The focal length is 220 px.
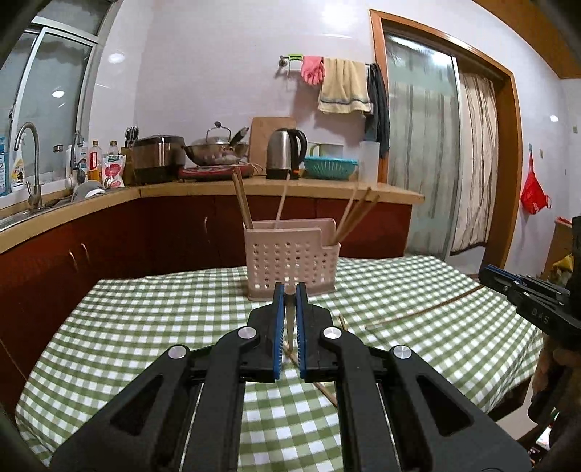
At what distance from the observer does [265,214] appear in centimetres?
78.4

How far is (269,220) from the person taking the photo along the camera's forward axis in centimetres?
78.9

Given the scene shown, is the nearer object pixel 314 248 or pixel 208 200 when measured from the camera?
pixel 314 248

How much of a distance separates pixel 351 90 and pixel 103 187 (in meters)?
1.411

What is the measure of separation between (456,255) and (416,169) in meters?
0.936

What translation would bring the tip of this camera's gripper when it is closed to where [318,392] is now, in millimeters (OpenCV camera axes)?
(34, 162, 96)

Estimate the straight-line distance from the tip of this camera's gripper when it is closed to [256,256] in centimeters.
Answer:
27.5

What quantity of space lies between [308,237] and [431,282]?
36.5 cm

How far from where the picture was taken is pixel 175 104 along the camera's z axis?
1169 mm

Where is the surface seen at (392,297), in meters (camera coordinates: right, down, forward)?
(0.220, 0.136, 0.437)

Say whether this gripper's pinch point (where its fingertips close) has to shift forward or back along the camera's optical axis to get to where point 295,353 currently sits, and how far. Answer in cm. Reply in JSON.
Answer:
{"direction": "forward", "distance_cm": 16.6}

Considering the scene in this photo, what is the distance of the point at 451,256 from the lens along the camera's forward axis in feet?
5.402

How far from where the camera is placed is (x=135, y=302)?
370mm

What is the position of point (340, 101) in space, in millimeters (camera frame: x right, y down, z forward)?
(281, -745, 1077)

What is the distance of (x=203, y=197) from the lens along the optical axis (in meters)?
0.775

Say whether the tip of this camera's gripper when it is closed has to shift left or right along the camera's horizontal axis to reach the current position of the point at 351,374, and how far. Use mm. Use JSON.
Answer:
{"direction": "right", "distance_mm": 18}

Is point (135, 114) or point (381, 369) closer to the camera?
point (381, 369)

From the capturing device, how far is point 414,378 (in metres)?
0.048

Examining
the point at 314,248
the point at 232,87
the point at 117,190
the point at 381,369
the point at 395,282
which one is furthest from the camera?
the point at 232,87

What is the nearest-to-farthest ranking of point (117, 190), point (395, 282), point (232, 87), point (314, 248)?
1. point (314, 248)
2. point (395, 282)
3. point (117, 190)
4. point (232, 87)

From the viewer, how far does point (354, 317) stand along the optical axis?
0.379 metres

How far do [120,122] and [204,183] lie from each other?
1067 mm

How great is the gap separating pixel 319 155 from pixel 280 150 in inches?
9.98

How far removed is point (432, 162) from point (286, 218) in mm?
1406

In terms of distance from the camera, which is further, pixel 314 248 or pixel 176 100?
pixel 176 100

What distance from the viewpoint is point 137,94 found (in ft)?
3.730

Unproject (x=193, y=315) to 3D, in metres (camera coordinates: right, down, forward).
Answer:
(-0.178, 0.148, 0.364)
